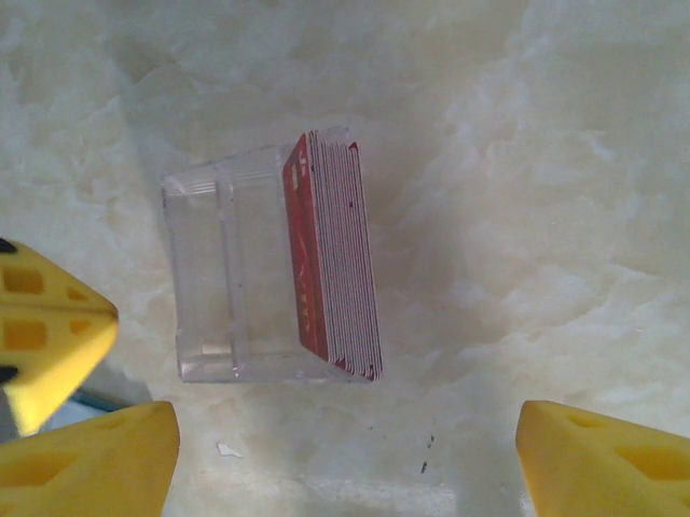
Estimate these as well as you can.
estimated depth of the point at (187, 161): 255 millimetres
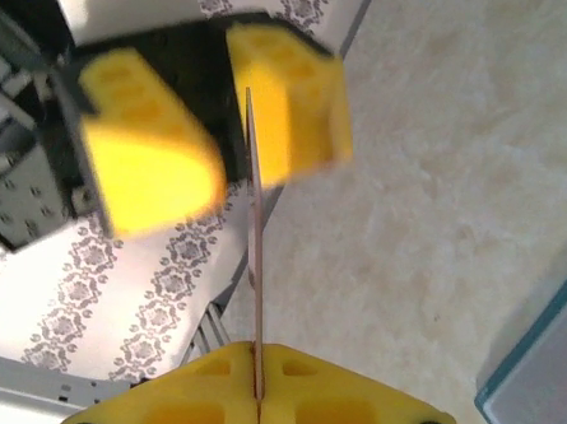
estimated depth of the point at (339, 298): 516 millimetres
